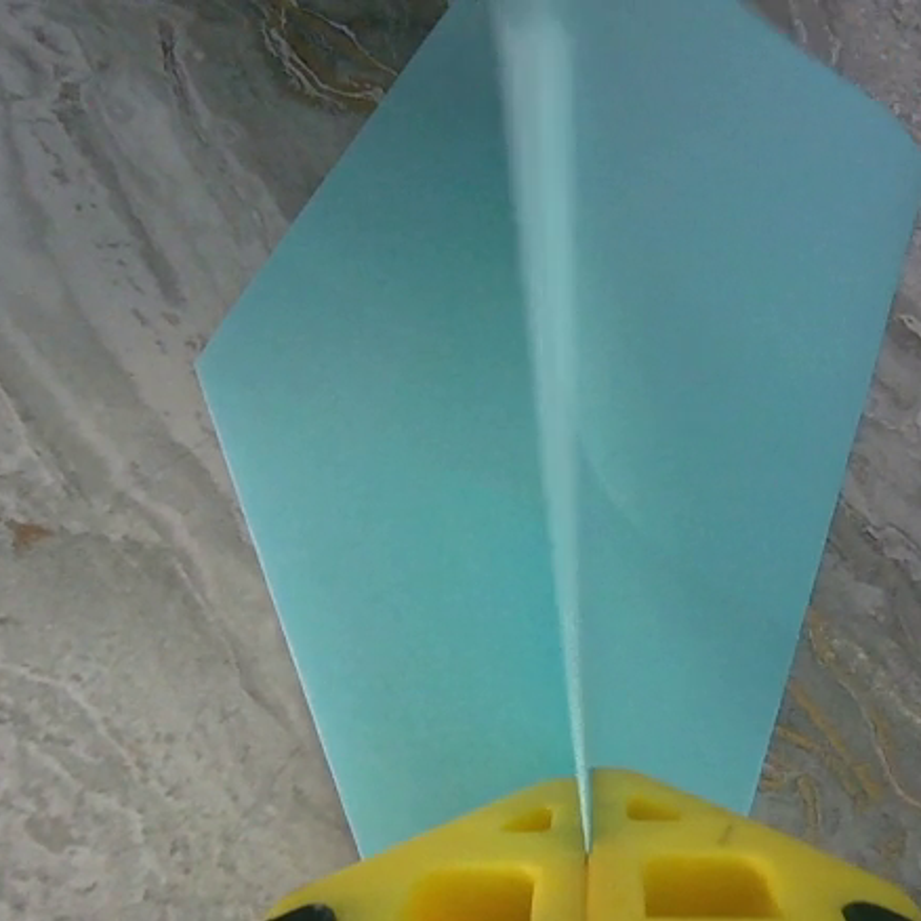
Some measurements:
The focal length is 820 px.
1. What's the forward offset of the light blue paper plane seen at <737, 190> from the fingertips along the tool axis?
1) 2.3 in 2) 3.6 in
2) 3.6 in
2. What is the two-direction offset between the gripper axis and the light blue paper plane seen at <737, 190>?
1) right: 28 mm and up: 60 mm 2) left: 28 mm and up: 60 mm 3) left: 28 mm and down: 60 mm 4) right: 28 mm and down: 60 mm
1) right: 28 mm and up: 60 mm
